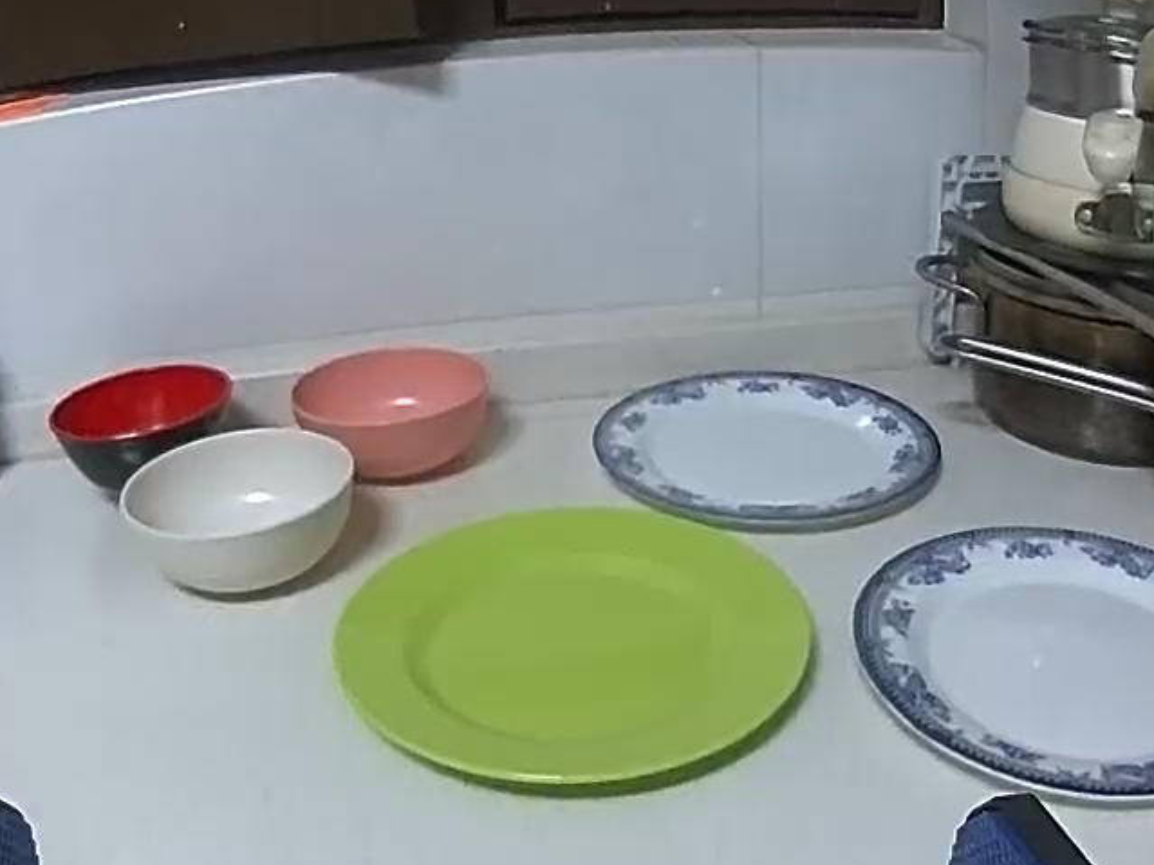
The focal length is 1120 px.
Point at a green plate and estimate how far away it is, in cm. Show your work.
Pixel: (571, 649)
Endpoints: (335, 650), (809, 650)
Size in pixels = 809 - 335 = 474 px
True size ≈ 21.3 cm
Depth = focal length · true size / size in pixels = 1120 · 21.3 / 474 = 50.3 cm
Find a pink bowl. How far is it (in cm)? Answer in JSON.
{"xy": [401, 437], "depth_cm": 64.9}
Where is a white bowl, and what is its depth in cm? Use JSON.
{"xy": [241, 542], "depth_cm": 53.6}
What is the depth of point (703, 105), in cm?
72.1
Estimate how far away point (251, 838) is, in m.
0.41
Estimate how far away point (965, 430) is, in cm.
69.8
